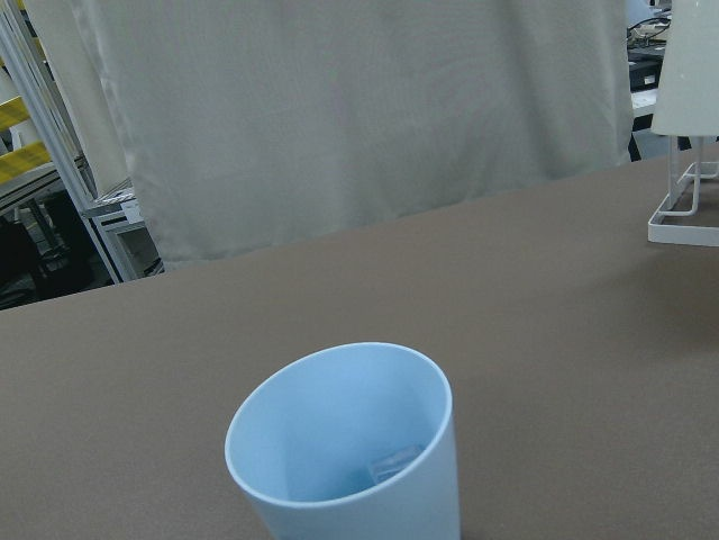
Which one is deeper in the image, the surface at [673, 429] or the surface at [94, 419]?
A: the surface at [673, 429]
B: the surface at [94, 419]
B

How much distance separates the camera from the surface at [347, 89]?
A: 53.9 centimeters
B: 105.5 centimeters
B

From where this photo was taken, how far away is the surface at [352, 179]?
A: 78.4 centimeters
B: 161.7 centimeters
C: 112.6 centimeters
C

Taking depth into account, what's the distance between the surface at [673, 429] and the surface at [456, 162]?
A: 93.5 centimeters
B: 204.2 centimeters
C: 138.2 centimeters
A

